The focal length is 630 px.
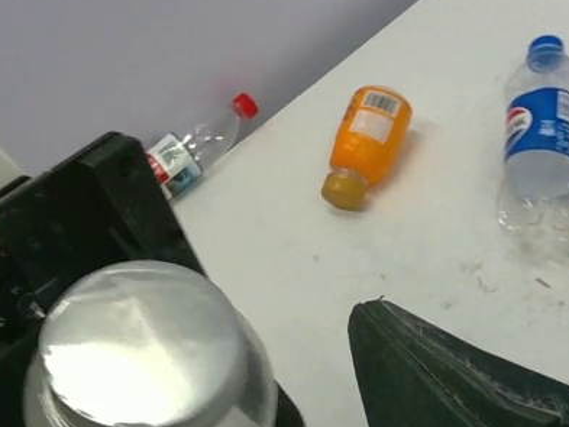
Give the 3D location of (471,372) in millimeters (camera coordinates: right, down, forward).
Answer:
(28, 24, 101)

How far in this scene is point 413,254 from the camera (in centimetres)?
57.6

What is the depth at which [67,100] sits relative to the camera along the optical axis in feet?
2.216

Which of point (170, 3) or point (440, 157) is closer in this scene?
point (440, 157)

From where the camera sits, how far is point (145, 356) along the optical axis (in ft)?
0.497

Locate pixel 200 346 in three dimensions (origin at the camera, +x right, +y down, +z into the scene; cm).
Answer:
(-2.1, 3.3, 15.5)

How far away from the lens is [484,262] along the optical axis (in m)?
0.545

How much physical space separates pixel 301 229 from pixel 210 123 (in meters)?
0.210

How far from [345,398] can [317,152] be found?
30.0 centimetres

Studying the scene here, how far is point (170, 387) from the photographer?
5.78 inches

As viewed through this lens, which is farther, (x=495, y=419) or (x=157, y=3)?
(x=157, y=3)

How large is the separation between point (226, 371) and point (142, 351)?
0.071 feet

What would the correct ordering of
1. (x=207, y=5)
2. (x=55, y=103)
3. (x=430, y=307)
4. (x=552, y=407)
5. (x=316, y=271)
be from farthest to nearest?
(x=207, y=5)
(x=55, y=103)
(x=316, y=271)
(x=430, y=307)
(x=552, y=407)

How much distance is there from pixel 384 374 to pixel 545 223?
40.7cm

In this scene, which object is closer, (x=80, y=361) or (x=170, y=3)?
(x=80, y=361)

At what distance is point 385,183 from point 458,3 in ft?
0.945

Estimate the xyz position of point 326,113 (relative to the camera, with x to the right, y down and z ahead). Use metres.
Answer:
(0.046, -0.116, 0.755)

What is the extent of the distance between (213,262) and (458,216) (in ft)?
0.794

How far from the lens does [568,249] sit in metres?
0.528

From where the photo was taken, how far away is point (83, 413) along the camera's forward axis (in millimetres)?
141

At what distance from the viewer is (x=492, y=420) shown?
0.090 metres

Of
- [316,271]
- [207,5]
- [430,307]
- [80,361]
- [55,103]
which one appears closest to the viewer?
[80,361]

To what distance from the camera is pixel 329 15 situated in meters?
0.822
